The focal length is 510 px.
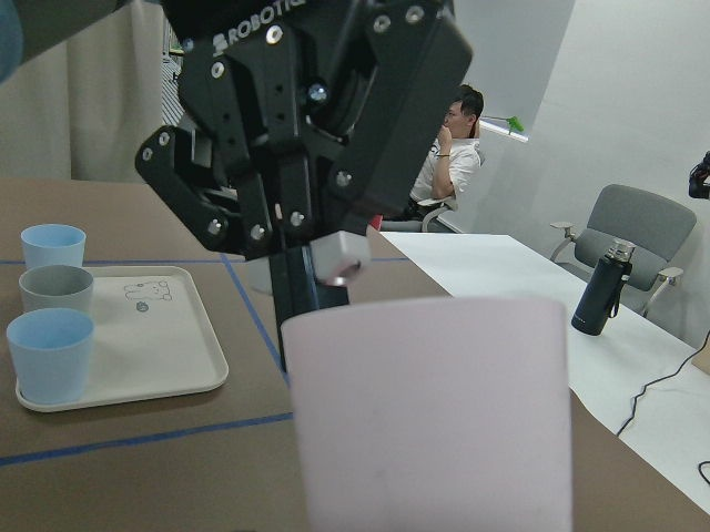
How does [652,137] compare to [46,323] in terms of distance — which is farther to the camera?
[652,137]

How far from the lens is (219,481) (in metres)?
0.494

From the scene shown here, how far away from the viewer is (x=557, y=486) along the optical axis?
0.126 meters

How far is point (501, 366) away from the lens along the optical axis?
116 mm

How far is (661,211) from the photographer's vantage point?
2415 millimetres

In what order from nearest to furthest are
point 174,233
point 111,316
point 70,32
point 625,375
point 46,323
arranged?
point 70,32
point 46,323
point 111,316
point 174,233
point 625,375

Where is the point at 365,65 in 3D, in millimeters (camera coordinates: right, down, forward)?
(3, -66, 170)

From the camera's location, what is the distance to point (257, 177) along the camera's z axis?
177 millimetres

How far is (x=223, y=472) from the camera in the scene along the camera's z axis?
505mm

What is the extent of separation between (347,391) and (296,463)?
456 millimetres

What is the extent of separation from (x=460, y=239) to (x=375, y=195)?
4.975 feet

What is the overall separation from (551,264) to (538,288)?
24.1 cm

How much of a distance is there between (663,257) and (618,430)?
71.35 inches

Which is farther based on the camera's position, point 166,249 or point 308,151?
point 166,249

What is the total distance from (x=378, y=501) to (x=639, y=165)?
2.901 m

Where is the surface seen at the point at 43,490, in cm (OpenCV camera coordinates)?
(-27.4, 19.8, 44.7)

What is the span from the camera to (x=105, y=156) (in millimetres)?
1644

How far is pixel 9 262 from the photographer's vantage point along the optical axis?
0.767 metres

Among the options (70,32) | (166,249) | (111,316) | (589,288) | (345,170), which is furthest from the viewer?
(589,288)

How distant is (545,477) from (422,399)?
37 millimetres

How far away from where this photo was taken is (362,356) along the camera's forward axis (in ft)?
0.387

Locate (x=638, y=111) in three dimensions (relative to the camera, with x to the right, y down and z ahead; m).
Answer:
(1.427, -0.775, 2.591)

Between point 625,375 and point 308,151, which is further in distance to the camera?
point 625,375
